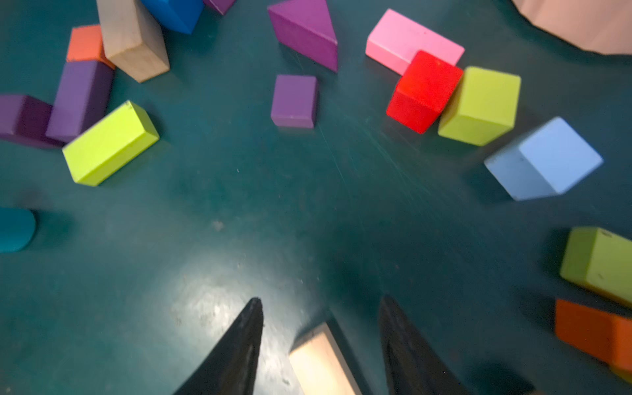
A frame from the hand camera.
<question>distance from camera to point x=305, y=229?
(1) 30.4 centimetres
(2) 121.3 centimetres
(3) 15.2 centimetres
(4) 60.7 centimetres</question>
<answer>(3)</answer>
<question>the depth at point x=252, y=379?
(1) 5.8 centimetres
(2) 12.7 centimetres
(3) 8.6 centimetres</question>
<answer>(3)</answer>
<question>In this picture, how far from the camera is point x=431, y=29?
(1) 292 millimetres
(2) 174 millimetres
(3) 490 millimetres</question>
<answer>(2)</answer>
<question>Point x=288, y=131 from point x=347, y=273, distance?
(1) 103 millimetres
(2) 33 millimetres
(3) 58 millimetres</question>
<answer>(1)</answer>
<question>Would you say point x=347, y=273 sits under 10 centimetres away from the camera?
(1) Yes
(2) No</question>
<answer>(2)</answer>
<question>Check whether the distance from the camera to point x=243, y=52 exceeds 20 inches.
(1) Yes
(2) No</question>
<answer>(2)</answer>
